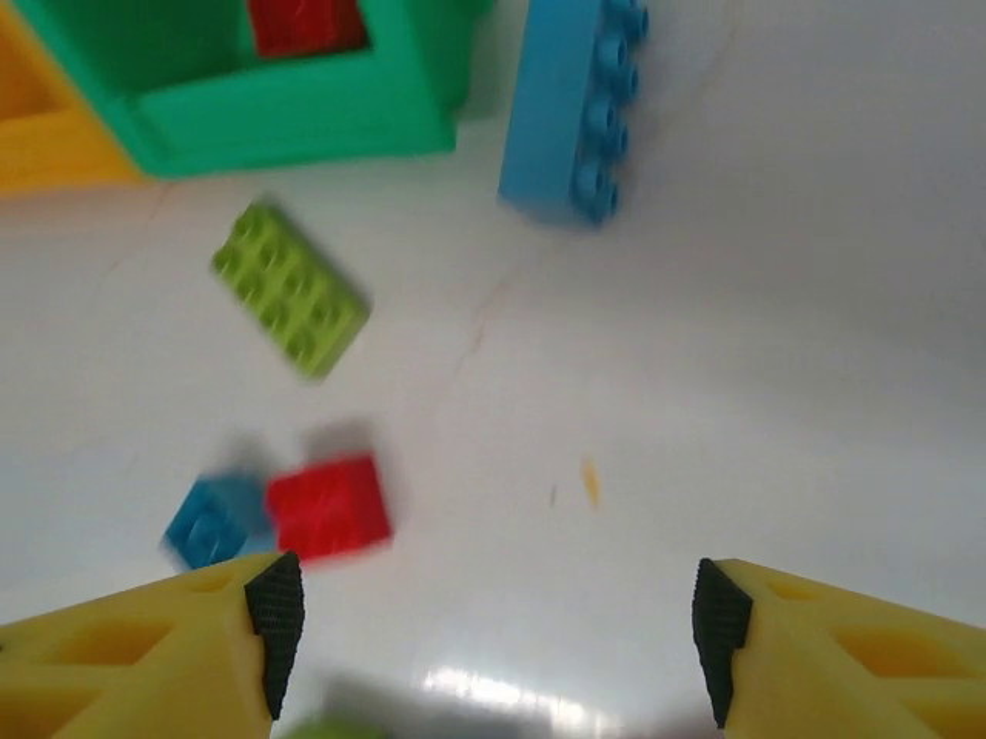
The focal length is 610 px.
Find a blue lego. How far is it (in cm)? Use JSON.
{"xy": [576, 77], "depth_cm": 14.7}
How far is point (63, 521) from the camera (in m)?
0.278
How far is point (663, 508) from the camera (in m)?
0.166
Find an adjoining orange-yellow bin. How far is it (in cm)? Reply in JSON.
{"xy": [56, 145], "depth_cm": 21.6}
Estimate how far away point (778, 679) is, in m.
0.069
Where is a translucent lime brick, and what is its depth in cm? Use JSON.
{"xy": [305, 307], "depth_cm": 20.9}
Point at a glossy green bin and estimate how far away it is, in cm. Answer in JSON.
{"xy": [173, 73], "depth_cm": 20.5}
